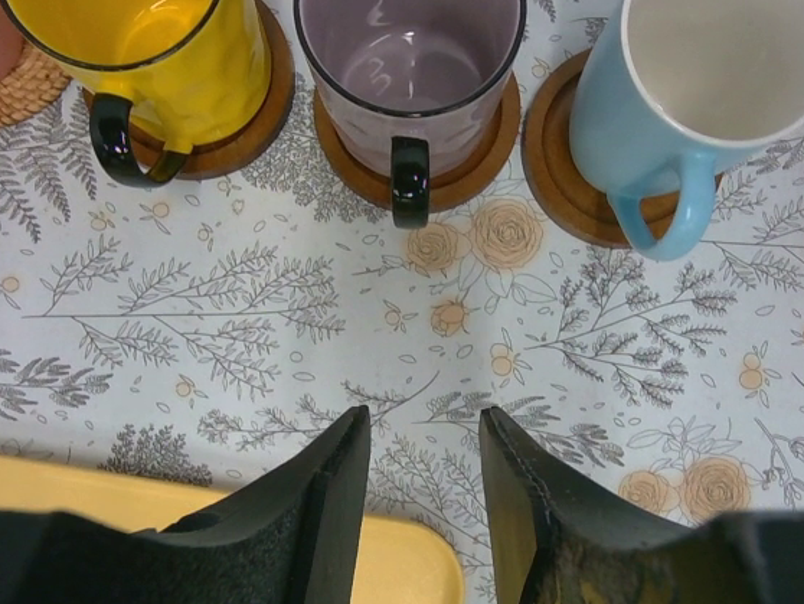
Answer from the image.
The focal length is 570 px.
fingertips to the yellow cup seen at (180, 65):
17.4cm
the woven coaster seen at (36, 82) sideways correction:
left 20.6cm
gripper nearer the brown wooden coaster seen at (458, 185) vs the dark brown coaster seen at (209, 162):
the brown wooden coaster
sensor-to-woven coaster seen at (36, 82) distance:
29.4cm
